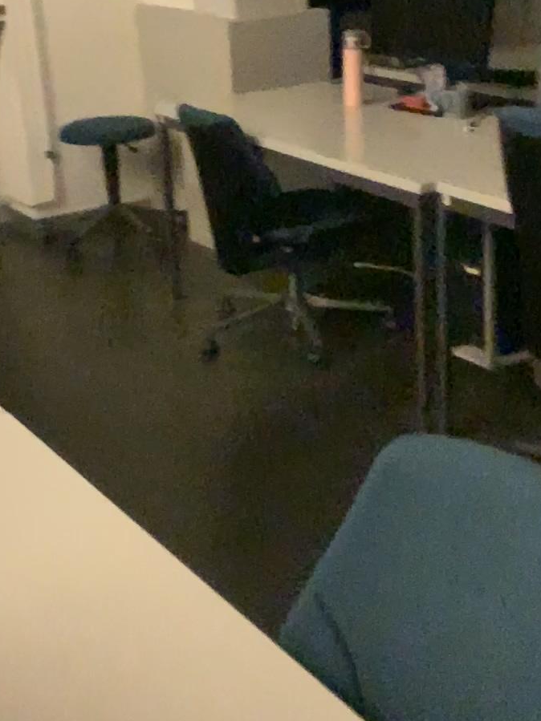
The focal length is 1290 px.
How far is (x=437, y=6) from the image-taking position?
4135 mm

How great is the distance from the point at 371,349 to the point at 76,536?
2680 millimetres

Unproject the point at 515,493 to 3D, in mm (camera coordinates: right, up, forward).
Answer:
(236, -128, 1247)

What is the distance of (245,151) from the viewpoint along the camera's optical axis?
4199 mm

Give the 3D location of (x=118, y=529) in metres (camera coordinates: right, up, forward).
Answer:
(-0.19, -0.21, 1.62)

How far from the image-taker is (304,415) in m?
3.72

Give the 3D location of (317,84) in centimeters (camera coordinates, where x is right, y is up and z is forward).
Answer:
(17, 102, 471)

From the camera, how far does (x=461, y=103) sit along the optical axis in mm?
4347

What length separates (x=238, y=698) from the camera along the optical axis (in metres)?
1.29

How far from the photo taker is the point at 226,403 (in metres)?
3.83

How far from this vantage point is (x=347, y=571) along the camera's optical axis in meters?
1.39

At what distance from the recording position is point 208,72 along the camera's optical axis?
16.1 feet

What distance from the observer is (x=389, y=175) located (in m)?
3.40
